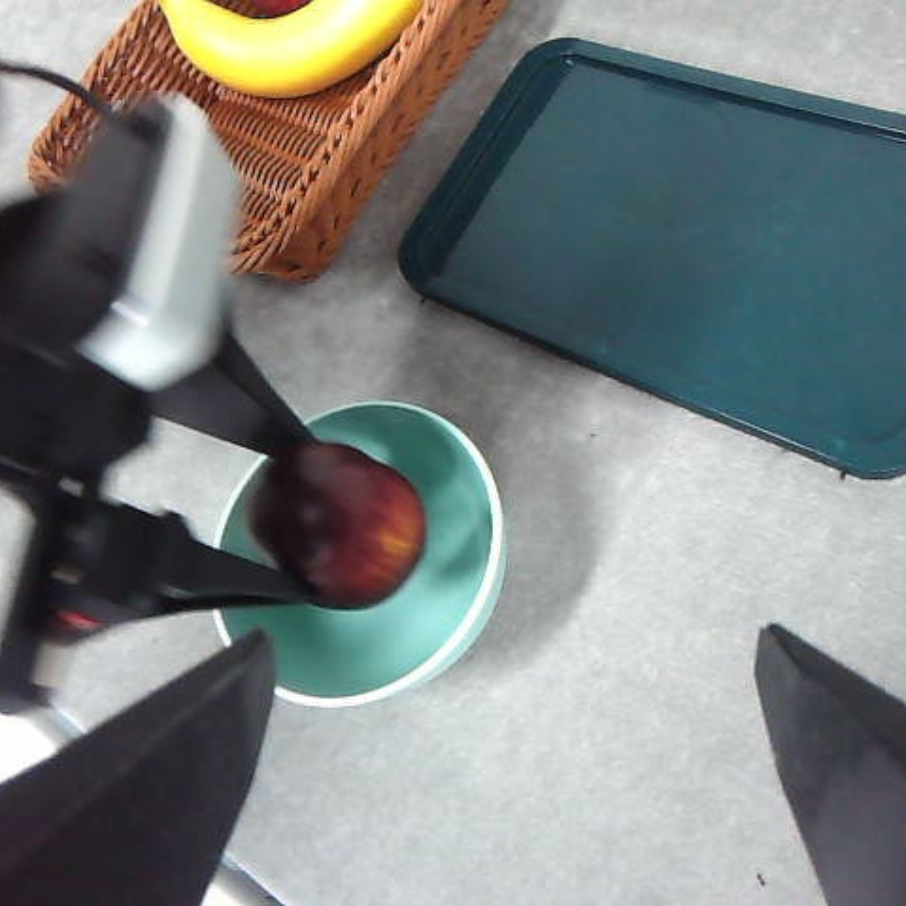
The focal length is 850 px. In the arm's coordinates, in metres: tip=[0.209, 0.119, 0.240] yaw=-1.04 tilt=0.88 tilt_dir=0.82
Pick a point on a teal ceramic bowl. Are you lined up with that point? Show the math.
Teal ceramic bowl: pixel (342, 659)
Spot straight below the gripper: (707, 791)
Error right in the image ≈ -0.140 m
Error up in the image ≈ 0.051 m
Image right, in the arm's axes = (cos(yaw), sin(yaw)) = (cos(-1.04), sin(-1.04)) = (0.506, -0.862)
Image up, in the arm's axes = (-sin(yaw), cos(yaw)) = (0.862, 0.506)
Move = error right × image right + error up × image up = -0.140 × (0.506, -0.862) + 0.051 × (0.862, 0.506) = (-0.027, 0.146) m
Goal = tip + move = (0.209, 0.119) + (-0.027, 0.146) = (0.182, 0.265) m
Distance to move = √((-0.027)² + 0.146²) = 0.148 m
Lined up (within 0.02 m)? 0.148 ≥ 0.02, so no
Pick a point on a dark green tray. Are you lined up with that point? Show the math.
Dark green tray: pixel (791, 263)
Spot straight below the gripper: (707, 791)
Error right in the image ≈ 0.058 m
Error up in the image ≈ 0.213 m
Image right, in the arm's axes = (cos(yaw), sin(yaw)) = (cos(-1.04), sin(-1.04)) = (0.506, -0.862)
Image up, in the arm's axes = (-sin(yaw), cos(yaw)) = (0.862, 0.506)
Move = error right × image right + error up × image up = 0.058 × (0.506, -0.862) + 0.213 × (0.862, 0.506) = (0.213, 0.058) m
Goal = tip + move = (0.209, 0.119) + (0.213, 0.058) = (0.422, 0.177) m
Distance to move = √(0.213² + 0.058²) = 0.221 m
Lined up (within 0.02 m)? 0.221 ≥ 0.02, so no
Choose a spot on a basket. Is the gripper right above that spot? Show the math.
Basket: pixel (308, 206)
Spot straight below the gripper: (707, 791)
Error right in the image ≈ -0.149 m
Error up in the image ≈ 0.246 m
Image right, in the arm's axes = (cos(yaw), sin(yaw)) = (cos(-1.04), sin(-1.04)) = (0.506, -0.862)
Image up, in the arm's axes = (-sin(yaw), cos(yaw)) = (0.862, 0.506)
Move = error right × image right + error up × image up = -0.149 × (0.506, -0.862) + 0.246 × (0.862, 0.506) = (0.137, 0.253) m
Goal = tip + move = (0.209, 0.119) + (0.137, 0.253) = (0.346, 0.372) m
Distance to move = √(0.137² + 0.253²) = 0.288 m
Lined up (within 0.02 m)? 0.288 ≥ 0.02, so no
